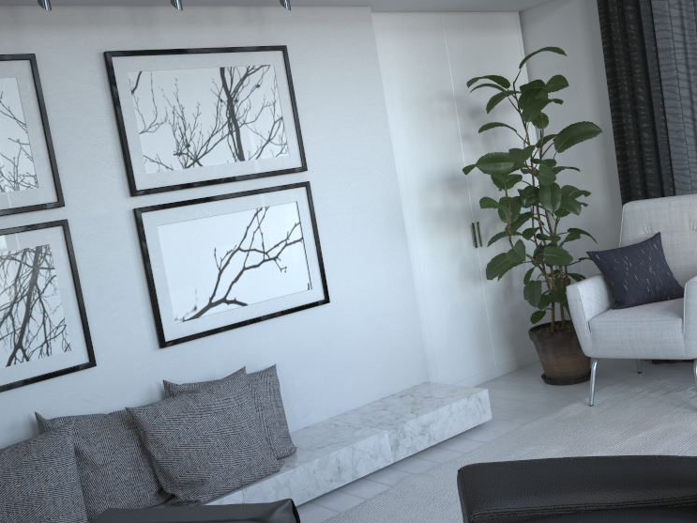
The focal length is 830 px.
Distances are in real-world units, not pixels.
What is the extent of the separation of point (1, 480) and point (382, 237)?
1892 millimetres

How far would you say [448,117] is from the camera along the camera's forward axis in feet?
13.7

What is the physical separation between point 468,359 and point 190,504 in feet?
6.20

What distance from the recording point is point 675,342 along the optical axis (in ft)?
10.8

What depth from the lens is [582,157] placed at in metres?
4.41

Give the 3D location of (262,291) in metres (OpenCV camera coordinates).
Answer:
(-0.35, 0.12, 3.33)

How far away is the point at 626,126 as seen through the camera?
3989mm

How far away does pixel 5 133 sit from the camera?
2743 millimetres

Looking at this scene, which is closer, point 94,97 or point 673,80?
point 94,97

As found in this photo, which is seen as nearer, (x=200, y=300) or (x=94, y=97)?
(x=94, y=97)

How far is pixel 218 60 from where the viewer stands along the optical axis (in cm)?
325

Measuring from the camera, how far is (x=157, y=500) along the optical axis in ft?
9.14

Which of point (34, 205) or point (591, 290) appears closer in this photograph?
point (34, 205)

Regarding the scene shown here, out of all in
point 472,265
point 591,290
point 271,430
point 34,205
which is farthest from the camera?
point 472,265

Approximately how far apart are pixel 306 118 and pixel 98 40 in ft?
3.02

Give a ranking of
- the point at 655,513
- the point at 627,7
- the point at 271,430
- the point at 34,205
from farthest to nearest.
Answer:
1. the point at 627,7
2. the point at 271,430
3. the point at 34,205
4. the point at 655,513

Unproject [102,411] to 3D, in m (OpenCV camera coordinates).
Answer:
(-0.87, 0.53, 2.93)

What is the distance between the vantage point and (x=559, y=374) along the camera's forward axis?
13.1 ft

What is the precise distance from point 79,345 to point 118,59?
1028mm

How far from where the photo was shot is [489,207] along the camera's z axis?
3.65 meters

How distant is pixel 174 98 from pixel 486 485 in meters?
1.97

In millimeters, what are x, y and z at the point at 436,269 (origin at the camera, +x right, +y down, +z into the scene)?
(435, 42, 4098)

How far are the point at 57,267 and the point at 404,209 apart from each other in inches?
68.0
